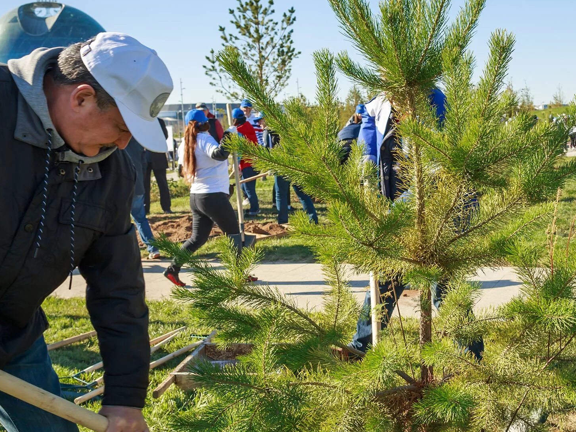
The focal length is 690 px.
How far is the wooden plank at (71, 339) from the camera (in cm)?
559.8
